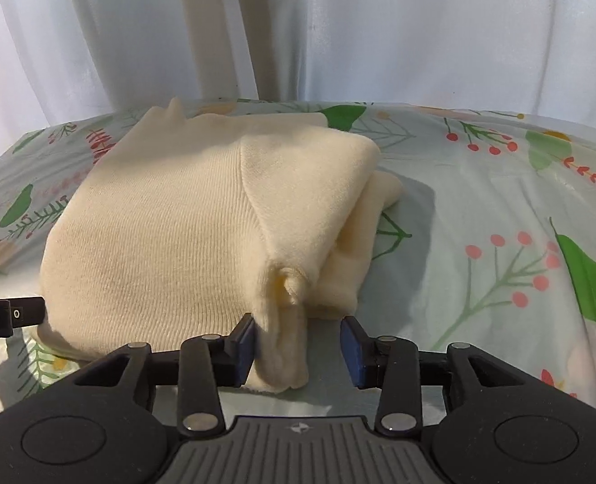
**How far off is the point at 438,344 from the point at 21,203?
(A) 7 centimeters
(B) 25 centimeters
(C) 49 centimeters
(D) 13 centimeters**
C

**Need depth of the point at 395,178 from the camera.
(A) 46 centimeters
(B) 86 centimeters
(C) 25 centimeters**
C

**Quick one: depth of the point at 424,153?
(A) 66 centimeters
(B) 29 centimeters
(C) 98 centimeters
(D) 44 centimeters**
B

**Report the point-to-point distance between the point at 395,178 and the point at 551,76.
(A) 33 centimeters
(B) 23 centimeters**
A

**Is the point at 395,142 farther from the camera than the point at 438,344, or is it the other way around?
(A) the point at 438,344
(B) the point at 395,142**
B

